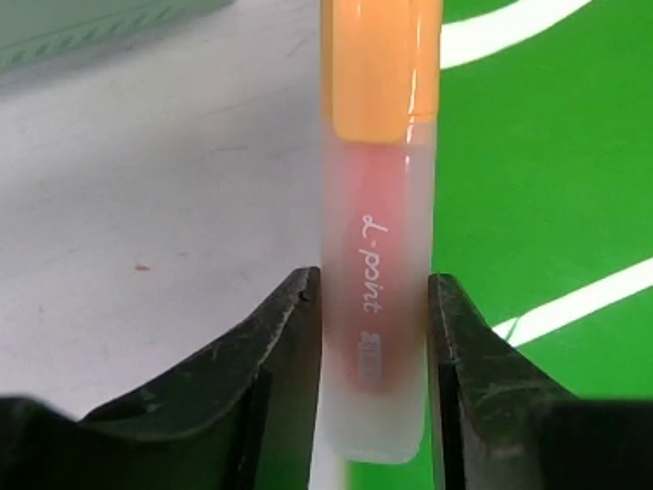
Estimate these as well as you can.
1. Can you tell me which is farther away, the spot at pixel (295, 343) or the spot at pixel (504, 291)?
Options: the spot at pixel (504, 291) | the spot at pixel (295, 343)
the spot at pixel (504, 291)
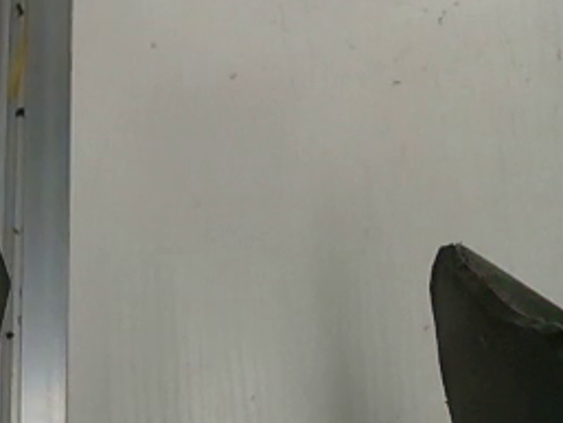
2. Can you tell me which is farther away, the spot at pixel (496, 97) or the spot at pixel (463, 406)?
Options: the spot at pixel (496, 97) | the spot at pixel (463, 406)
the spot at pixel (496, 97)
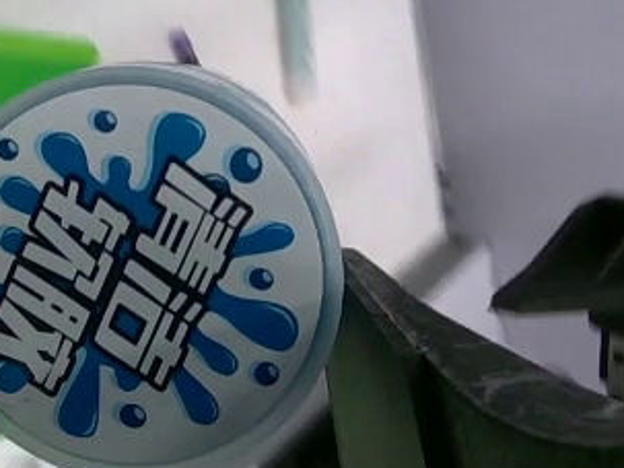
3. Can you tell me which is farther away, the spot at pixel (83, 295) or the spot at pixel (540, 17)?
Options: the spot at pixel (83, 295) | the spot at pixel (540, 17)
the spot at pixel (540, 17)
